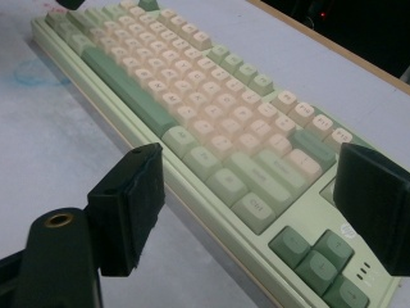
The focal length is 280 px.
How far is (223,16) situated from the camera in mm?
441

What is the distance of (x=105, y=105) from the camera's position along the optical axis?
22.1 centimetres

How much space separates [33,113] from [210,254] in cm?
17.2

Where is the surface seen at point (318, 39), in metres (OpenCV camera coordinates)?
(0.214, -0.217, 0.508)

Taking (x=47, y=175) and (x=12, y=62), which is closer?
(x=47, y=175)

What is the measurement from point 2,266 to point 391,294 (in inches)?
6.97

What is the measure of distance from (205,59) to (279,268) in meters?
0.192

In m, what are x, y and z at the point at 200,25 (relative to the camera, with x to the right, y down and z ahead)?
(-0.006, -0.185, 0.401)

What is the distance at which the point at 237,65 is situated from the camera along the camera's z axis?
26.1 cm

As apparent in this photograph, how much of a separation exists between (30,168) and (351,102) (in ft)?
1.106

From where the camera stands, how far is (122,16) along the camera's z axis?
300 mm

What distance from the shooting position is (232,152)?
19.4cm

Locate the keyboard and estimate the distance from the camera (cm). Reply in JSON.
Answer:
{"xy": [213, 121], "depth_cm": 21.2}

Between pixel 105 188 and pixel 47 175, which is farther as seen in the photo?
pixel 47 175

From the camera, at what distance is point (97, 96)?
0.742 feet

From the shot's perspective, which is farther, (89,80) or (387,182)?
(89,80)

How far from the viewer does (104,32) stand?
270mm

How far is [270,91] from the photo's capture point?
0.252 m
